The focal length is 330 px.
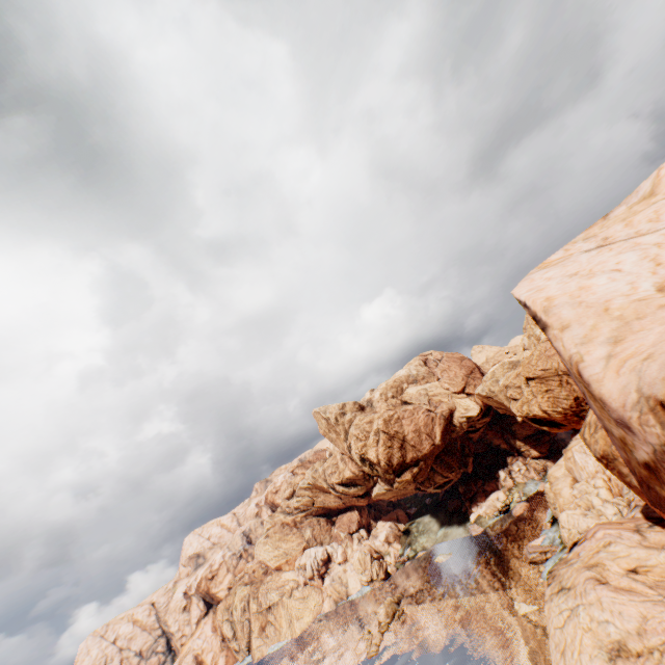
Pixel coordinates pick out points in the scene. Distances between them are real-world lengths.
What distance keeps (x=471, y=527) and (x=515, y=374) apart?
134ft

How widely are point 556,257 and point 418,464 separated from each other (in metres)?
72.1

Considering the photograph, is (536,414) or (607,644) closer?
(607,644)

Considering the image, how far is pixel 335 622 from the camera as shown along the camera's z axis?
3066 inches

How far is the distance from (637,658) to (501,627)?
4166 cm

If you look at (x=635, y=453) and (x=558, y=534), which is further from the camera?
(x=558, y=534)

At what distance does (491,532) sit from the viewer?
237 feet

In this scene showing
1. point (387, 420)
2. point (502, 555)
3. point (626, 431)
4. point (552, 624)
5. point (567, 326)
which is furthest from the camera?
point (387, 420)

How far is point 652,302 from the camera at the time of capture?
6.95 m

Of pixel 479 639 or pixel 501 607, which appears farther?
pixel 501 607

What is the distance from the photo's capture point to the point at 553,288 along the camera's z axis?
9359mm

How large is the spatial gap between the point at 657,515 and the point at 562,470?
42.2 metres

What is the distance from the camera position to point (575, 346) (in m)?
7.58

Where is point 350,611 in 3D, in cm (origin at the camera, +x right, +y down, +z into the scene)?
(430, 6597, 7862)

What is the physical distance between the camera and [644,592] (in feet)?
46.9

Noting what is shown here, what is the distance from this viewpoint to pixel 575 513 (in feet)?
151

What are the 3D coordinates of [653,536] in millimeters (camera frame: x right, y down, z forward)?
(16660, 10612, 17281)

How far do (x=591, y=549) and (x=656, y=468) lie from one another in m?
17.2

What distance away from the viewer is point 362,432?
78875mm

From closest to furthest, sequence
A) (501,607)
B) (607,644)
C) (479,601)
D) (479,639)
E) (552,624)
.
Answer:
(607,644) → (552,624) → (479,639) → (501,607) → (479,601)

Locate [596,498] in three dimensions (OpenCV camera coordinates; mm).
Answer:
(37429, 23458, 47062)

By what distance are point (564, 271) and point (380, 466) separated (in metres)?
72.1

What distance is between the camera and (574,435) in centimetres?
5800
